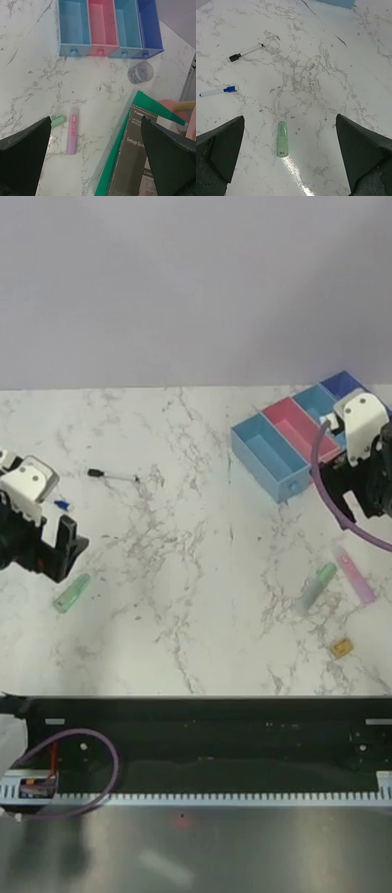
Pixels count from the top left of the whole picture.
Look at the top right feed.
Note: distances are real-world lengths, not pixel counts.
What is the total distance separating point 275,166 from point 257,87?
208 millimetres

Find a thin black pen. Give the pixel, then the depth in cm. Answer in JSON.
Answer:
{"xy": [245, 52], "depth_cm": 46.2}

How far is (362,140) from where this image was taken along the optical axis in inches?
3.69

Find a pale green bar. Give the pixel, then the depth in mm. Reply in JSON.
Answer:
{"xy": [282, 139], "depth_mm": 384}

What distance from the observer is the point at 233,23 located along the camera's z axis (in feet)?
1.639

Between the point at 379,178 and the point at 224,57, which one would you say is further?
the point at 224,57

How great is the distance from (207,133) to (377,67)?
1.453 ft

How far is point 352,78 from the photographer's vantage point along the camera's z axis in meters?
0.426

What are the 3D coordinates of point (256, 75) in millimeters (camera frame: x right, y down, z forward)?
(-104, -62, 447)

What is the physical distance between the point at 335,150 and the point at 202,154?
0.349 m

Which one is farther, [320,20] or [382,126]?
[320,20]

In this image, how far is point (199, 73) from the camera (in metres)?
0.461

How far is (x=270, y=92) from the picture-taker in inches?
16.96

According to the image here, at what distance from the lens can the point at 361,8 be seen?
1.575ft

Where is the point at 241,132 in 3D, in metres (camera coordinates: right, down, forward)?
(-0.046, 0.030, 0.140)

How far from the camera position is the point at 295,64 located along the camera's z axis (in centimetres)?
44.8

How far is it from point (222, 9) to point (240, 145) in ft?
1.773

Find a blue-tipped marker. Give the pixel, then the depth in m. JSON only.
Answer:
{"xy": [219, 91], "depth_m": 0.441}

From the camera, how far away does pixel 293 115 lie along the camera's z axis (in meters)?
0.411

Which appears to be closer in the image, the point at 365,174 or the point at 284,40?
the point at 365,174
